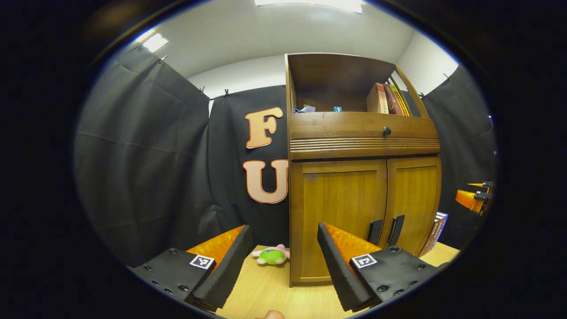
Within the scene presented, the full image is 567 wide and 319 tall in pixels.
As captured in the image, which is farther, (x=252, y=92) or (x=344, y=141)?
(x=252, y=92)

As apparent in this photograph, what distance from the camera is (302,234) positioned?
13.34 inches

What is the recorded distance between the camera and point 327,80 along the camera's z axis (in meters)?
0.689

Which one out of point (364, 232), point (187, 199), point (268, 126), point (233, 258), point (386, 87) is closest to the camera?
point (233, 258)

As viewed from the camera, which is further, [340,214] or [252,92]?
[252,92]

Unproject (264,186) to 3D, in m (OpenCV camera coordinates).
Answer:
(-0.118, 0.187, 0.911)

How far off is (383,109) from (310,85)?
18.93 inches

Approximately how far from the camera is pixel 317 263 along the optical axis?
321 millimetres

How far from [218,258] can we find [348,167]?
0.353 metres

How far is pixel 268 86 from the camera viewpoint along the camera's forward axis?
112.6 centimetres

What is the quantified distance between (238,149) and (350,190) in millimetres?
846

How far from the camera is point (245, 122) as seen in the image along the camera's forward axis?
40.39 inches

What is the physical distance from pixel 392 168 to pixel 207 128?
120.2cm

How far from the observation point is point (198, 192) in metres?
0.792

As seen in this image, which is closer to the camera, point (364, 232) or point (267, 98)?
point (364, 232)

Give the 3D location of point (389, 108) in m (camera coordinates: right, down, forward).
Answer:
(0.517, -0.294, 0.497)

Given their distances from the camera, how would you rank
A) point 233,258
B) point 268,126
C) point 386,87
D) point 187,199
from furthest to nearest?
point 268,126 → point 187,199 → point 386,87 → point 233,258

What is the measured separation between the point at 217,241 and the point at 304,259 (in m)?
0.368

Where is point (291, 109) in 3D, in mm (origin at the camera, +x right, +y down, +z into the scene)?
(30, -198, 440)

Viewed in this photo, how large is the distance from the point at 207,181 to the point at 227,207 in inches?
10.14

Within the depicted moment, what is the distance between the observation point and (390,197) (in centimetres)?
29.6

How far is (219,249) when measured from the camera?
84 millimetres

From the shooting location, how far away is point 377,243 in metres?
0.274
